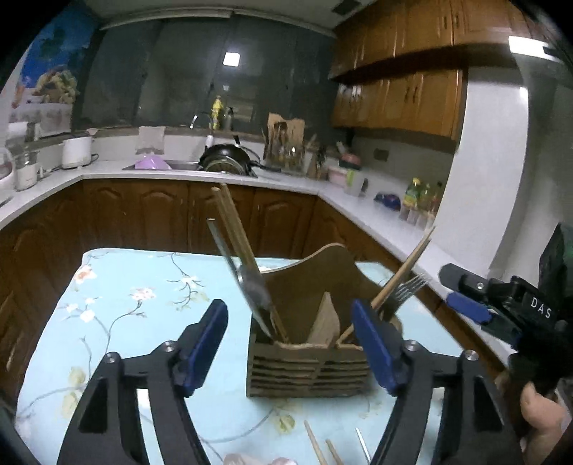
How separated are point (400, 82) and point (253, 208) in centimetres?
113.2

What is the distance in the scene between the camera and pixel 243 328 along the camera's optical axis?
33.7 cm

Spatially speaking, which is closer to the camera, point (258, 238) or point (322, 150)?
point (258, 238)

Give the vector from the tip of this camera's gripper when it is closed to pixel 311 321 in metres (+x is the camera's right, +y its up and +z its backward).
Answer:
(0.025, -0.044, -0.091)

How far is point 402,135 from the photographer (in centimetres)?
121.5

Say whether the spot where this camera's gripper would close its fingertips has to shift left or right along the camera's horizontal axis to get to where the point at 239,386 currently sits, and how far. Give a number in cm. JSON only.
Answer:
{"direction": "left", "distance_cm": 6.2}

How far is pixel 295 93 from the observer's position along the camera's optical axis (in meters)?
1.553

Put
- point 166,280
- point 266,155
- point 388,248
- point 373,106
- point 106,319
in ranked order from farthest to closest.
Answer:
point 266,155 → point 373,106 → point 388,248 → point 166,280 → point 106,319

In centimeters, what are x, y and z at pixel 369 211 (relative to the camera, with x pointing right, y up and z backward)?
(43.4, 17.8, -111.6)

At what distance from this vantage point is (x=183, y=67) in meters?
1.186

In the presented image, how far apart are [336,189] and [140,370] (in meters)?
1.527

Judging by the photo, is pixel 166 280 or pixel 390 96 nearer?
pixel 166 280

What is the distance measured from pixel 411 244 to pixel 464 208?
0.309m

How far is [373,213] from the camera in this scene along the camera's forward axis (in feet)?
3.602

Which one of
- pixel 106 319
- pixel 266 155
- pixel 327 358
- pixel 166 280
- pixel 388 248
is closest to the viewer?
pixel 327 358

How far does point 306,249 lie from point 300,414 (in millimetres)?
1232

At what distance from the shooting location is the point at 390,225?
0.952 meters

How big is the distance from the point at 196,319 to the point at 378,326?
12.49 inches

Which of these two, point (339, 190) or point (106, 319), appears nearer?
point (106, 319)

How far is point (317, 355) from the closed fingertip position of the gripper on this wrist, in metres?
0.086

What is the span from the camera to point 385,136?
4.690 ft

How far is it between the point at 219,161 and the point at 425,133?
44.39 inches

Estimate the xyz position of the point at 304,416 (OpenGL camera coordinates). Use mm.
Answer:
(21, -213, -217)

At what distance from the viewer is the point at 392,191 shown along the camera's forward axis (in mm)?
1396

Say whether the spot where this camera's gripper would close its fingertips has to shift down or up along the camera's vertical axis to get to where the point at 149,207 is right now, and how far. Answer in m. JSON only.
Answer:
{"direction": "up", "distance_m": 0.241}

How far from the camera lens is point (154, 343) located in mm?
264

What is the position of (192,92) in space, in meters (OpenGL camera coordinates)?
(-0.734, 1.187, -1.324)
